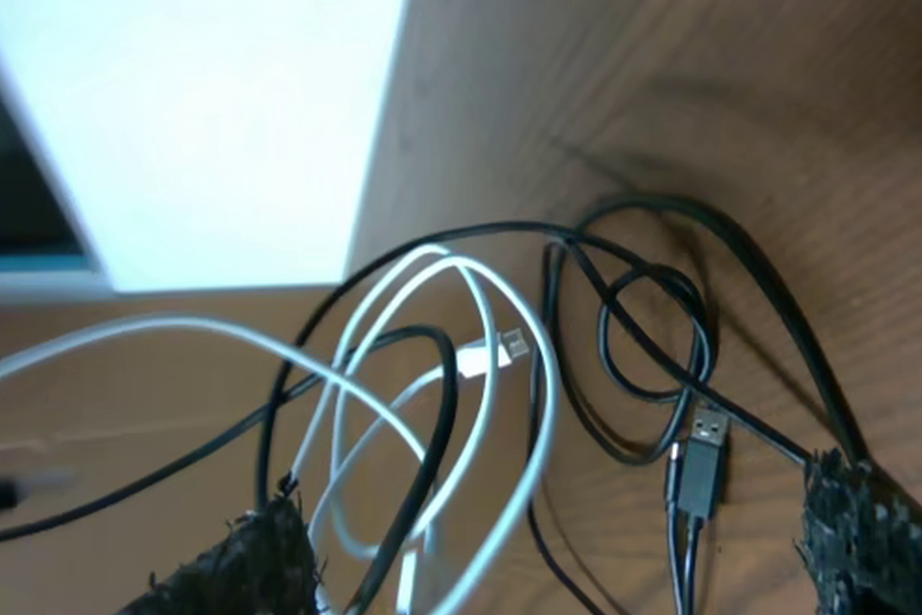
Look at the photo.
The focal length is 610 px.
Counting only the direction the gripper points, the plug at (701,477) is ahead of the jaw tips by 105 millimetres.
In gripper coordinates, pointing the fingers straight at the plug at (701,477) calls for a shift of 59 millimetres to the right and 73 millimetres down.
